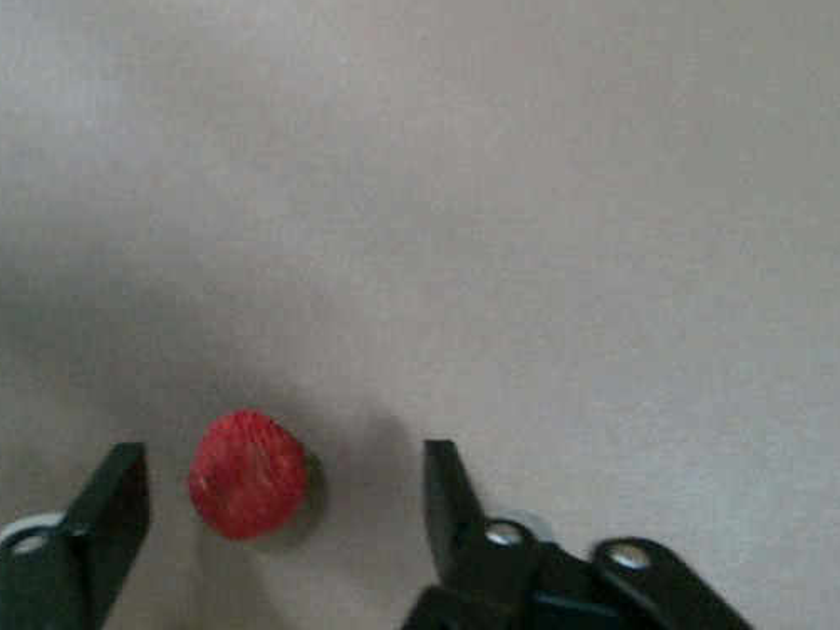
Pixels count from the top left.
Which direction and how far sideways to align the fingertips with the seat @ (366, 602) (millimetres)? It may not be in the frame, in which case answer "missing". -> missing
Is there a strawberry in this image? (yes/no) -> yes
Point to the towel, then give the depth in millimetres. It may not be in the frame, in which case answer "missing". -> missing
